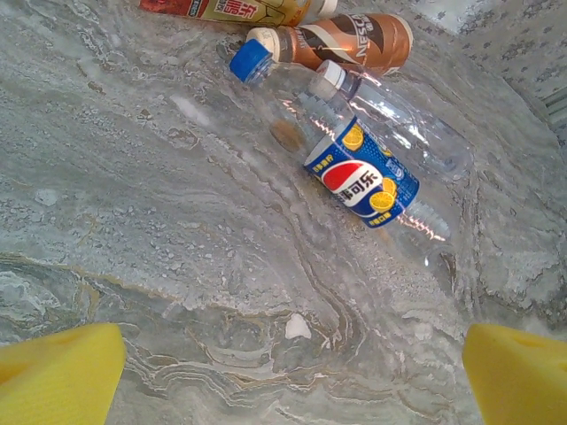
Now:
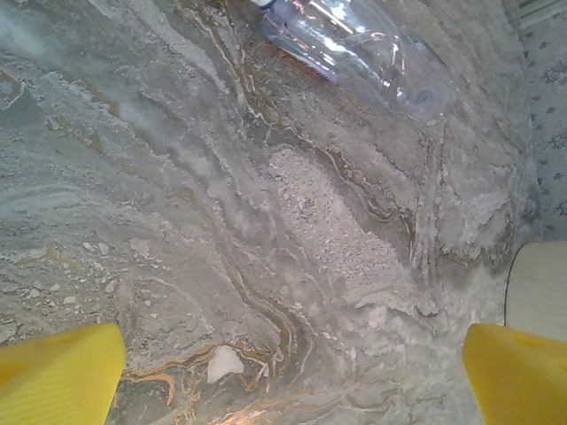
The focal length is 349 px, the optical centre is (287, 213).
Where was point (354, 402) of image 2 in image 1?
[405, 401]
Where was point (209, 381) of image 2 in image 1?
[286, 336]
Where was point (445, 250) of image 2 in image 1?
[489, 291]
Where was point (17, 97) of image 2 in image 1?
[195, 144]
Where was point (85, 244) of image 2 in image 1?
[219, 225]
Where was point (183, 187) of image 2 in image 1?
[275, 203]
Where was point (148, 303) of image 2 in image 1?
[250, 270]
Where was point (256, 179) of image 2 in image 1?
[322, 206]
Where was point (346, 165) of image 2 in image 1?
hidden
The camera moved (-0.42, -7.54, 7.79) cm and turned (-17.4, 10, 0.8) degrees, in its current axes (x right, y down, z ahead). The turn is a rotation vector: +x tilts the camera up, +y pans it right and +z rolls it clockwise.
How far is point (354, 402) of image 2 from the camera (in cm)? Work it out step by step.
Same point in image 1: (405, 401)
Lens distortion: small
Without the rotation = (405, 401) rotated by (17.4, -10, -0.8) degrees = (333, 275)
Parallax in y = 275 - 402 = -127 px
Pixels from centre = 275 - 213 = 62 px
Depth = (focal length * move down - pixels from centre * move ahead) / parallax = (349 * (-7.54) - 62 * 7.79) / (-127) = (-2631.46 - 482.98) / (-127) = -3114.44 / (-127) = 24.5 cm
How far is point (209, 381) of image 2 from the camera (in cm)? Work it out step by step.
Same point in image 1: (286, 336)
Lens distortion: small
Without the rotation = (286, 336) rotated by (17.4, -10, -0.8) degrees = (227, 226)
Parallax in y = 226 - 381 = -155 px
Pixels from centre = 226 - 213 = 13 px
Depth = (focal length * move down - pixels from centre * move ahead) / parallax = (349 * (-7.54) - 13 * 7.79) / (-155) = (-2631.46 - 101.27) / (-155) = -2732.73 / (-155) = 17.6 cm
